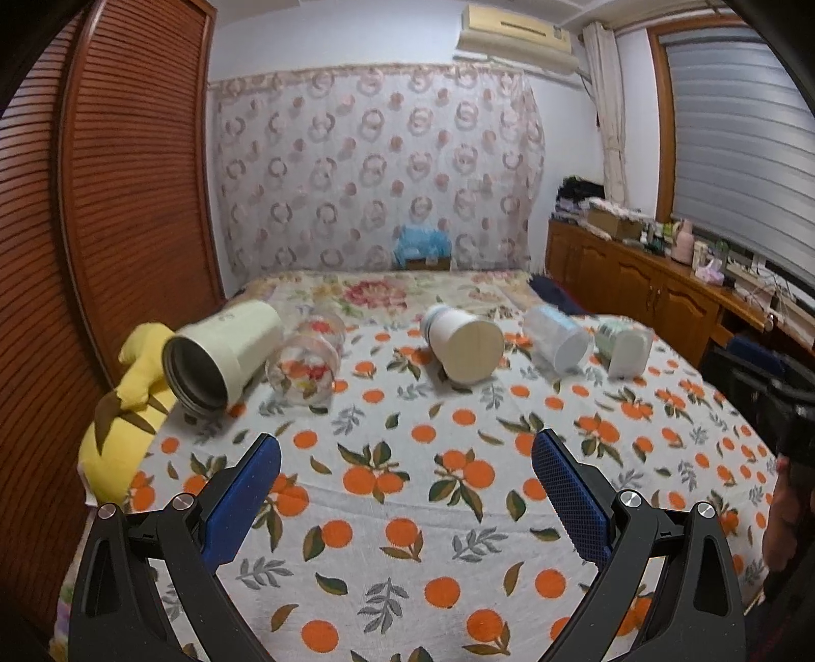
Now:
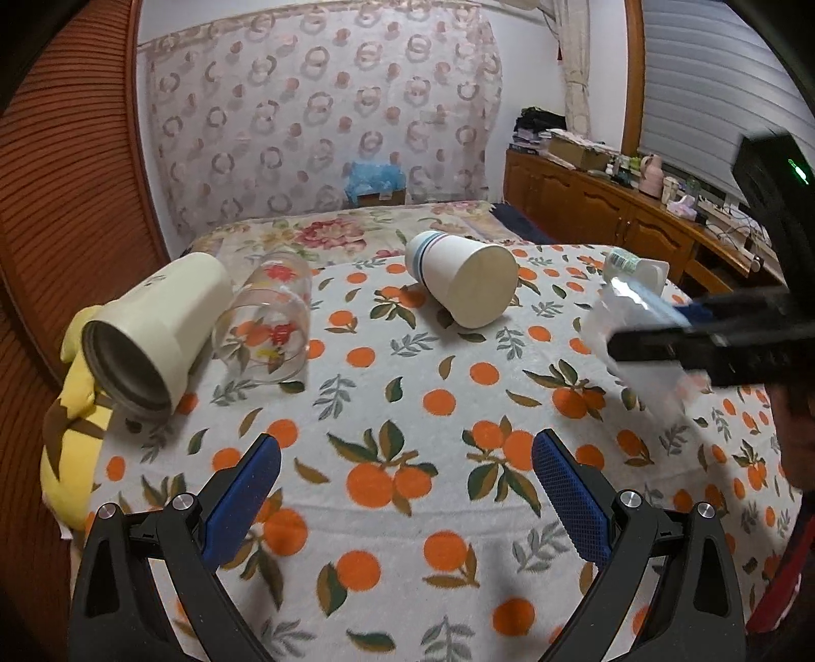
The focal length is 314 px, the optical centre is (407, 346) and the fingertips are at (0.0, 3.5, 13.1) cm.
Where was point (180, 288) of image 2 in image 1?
[245, 326]
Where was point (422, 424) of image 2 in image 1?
[406, 446]
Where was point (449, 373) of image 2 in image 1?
[436, 414]
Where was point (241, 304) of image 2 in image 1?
[289, 345]
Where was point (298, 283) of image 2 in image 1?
[333, 336]
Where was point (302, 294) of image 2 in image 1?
[335, 345]
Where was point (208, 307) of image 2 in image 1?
[264, 343]
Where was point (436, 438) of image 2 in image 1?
[415, 456]
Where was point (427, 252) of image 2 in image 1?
[433, 321]
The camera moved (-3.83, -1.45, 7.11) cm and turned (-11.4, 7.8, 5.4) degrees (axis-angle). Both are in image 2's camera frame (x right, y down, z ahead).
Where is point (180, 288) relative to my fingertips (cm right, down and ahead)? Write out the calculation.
Match in image 1: (245, 326)
Lens distortion: too large to triangulate
Estimated depth: about 18.3 cm
Right of the camera: about -16.6 cm
Down from the camera: about -4.2 cm
Offset = (right, down, depth) - fingertips = (-16.6, -4.2, 18.3) - (0.0, 3.5, 13.1) = (-16.6, -7.7, 5.2) cm
Between the fingers? no
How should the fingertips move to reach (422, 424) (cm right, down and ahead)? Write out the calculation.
Match in image 1: (406, 446)
Lens distortion: small
With the camera's turn undone = (406, 446) rotated by (11.4, -7.8, -5.4) degrees = (370, 383)
Disparity in x = 370 - 422 = -52 px
Pixels from centre = 370 - 407 = -37 px
Depth = (focal length * move right - pixels from centre * move ahead) / disparity = (314 * (-3.83) - (-37) * 7.11) / (-52) = (-1202.62 - (-263.07)) / (-52) = -939.55 / (-52) = 18.1 cm
Right of the camera = (x - centre x) * depth / focal length = (422 - 407) * 18.1 / 314 = 0.9 cm
Down from the camera = (y - centre y) * depth / focal length = (424 - 346) * 18.1 / 314 = 4.5 cm
Offset = (right, down, depth) - fingertips = (0.9, 4.5, 18.1) - (0.0, 3.5, 13.1) = (0.9, 1.0, 5.0) cm
Between the fingers? no
